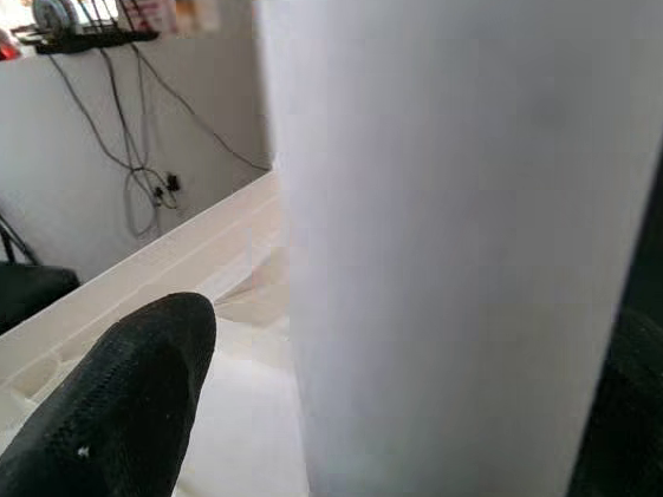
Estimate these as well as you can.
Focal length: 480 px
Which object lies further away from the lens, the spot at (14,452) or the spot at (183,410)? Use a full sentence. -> Between the spot at (14,452) and the spot at (183,410), the one lying at greater depth is the spot at (183,410).
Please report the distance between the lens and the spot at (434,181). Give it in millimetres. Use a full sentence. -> The depth of the spot at (434,181) is 57 mm.
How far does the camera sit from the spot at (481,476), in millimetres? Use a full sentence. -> The spot at (481,476) sits 67 mm from the camera.
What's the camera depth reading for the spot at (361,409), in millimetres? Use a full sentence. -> The z-distance from the camera to the spot at (361,409) is 66 mm.
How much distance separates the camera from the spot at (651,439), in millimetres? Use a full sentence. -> From the viewpoint of this photo, the spot at (651,439) is 64 mm away.
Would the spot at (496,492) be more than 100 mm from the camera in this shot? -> no
